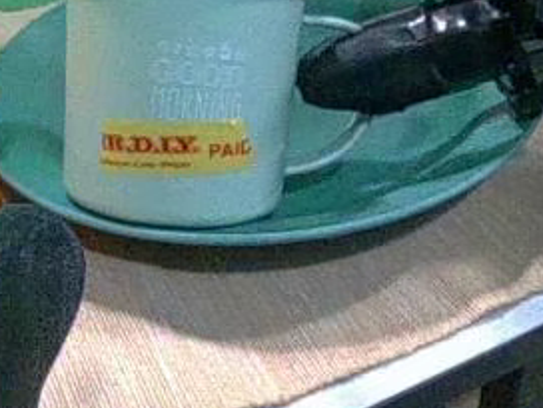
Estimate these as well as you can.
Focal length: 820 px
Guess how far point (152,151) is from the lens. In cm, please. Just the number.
24.0

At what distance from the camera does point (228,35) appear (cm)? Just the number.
23.1

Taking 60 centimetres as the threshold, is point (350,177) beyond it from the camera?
nope

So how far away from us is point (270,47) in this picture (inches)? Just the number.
9.4

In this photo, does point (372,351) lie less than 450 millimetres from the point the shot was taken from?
yep

